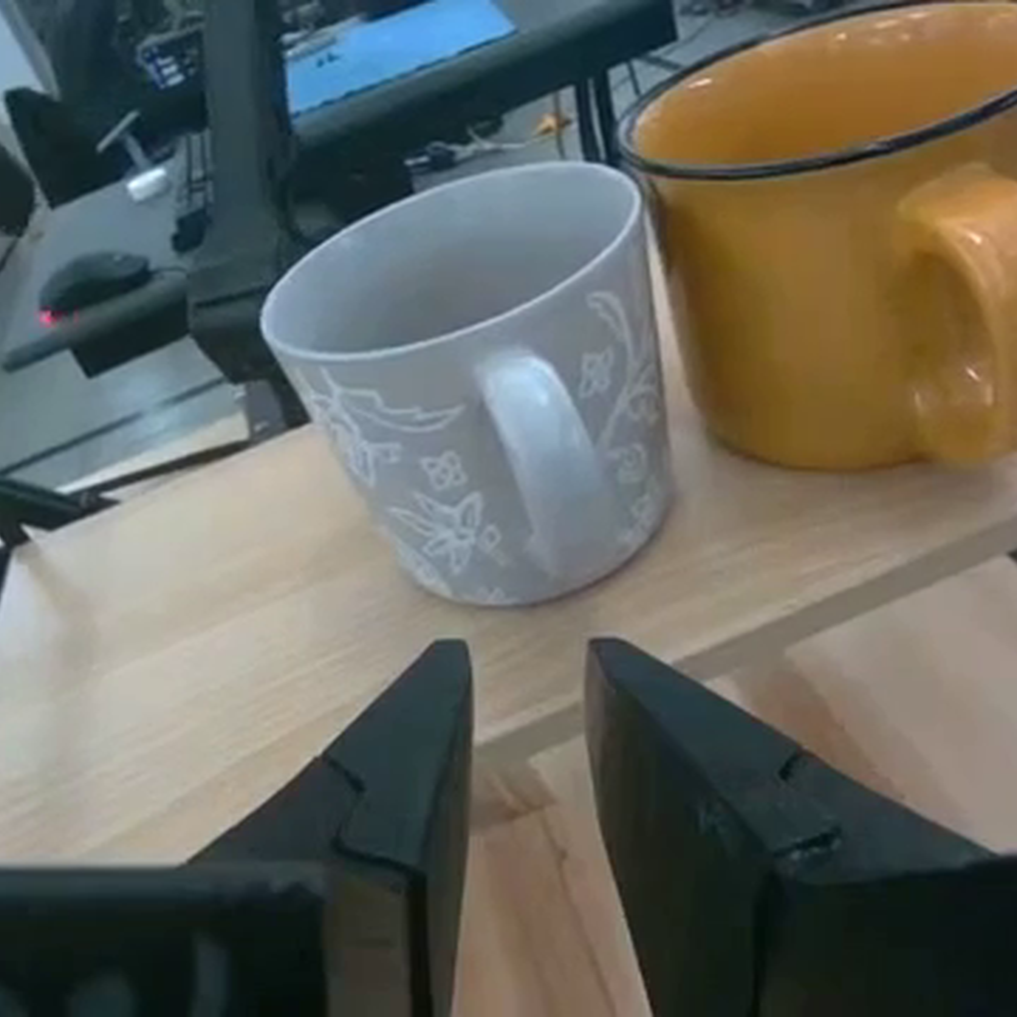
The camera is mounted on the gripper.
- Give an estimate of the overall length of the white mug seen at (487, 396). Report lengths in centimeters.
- 12.4cm
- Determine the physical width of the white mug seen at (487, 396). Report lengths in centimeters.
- 8.4cm
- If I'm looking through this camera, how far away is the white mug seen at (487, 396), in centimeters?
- 18.3cm
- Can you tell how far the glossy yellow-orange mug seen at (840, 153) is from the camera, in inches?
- 7.6in
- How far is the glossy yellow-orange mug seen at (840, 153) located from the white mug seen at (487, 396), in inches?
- 3.7in
